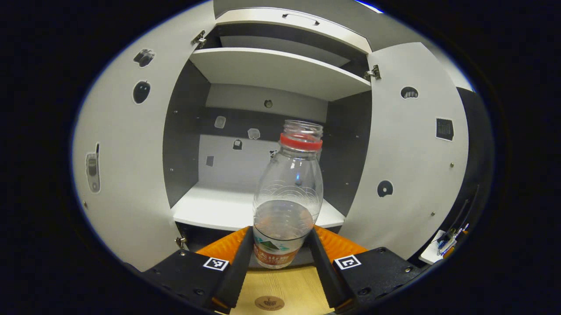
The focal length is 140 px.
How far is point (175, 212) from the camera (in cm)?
25.2
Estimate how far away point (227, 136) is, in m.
0.491
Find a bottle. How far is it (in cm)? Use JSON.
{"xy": [287, 197], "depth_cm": 9.1}
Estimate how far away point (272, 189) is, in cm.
9.5
